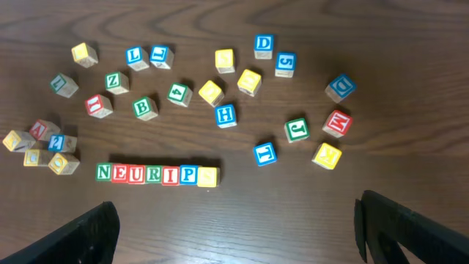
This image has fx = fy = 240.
- What's the horizontal offset of the block at pixel x=327, y=154 from the tool tip in this view, in mm?
= right by 141
- Q: how far are the fingertips from the yellow cube at pixel x=210, y=92, in mm? Number only.
= 322
- How far does the hand have to reach forward to get level with the block at pixel x=327, y=154, in mm? Number only.
= 236
